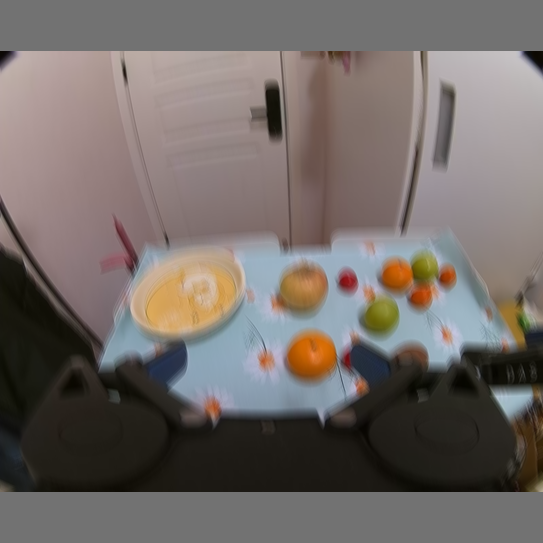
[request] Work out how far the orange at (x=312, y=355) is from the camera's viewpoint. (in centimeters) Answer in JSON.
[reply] {"result_cm": 28.9}
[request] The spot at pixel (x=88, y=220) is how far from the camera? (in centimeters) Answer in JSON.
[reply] {"result_cm": 82.5}
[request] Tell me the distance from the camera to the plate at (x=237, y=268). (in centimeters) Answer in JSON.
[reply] {"result_cm": 43.7}
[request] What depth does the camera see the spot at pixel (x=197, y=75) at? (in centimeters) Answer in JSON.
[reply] {"result_cm": 85.4}
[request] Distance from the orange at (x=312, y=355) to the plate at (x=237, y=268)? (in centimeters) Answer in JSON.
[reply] {"result_cm": 21.4}
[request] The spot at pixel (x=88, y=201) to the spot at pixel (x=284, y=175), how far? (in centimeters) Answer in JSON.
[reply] {"result_cm": 96.8}
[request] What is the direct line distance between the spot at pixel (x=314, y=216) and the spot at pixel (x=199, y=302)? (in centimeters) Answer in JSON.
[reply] {"result_cm": 116.5}
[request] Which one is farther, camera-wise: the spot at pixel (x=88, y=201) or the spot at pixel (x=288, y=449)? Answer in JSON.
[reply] {"result": "spot at pixel (x=88, y=201)"}
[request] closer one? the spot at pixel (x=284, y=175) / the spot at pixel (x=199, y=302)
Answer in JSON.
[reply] {"result": "spot at pixel (x=199, y=302)"}
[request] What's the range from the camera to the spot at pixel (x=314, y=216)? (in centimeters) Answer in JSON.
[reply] {"result_cm": 142.9}
